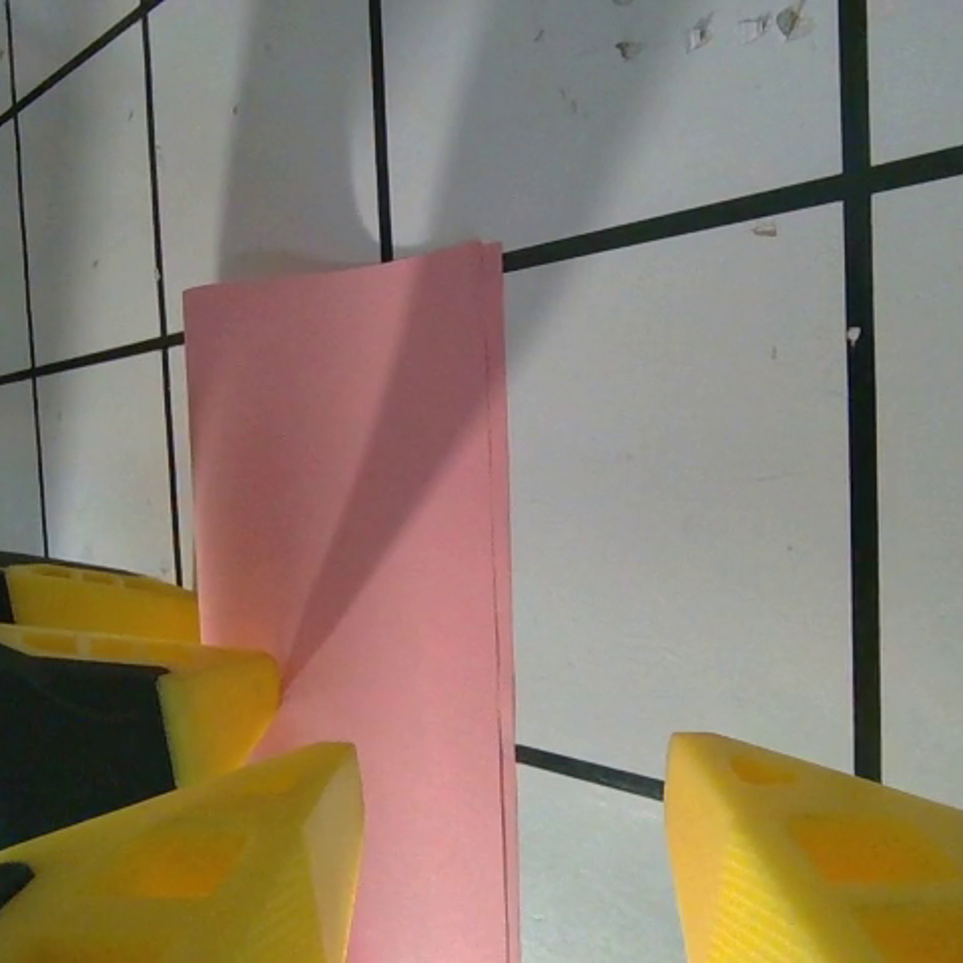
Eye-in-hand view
Please say if the pink paper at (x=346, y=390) is on the left or right of the tool. -> Left
Along the direction of approach, how far does the pink paper lie ahead of the tips? No need to be exact. -> About 4 inches
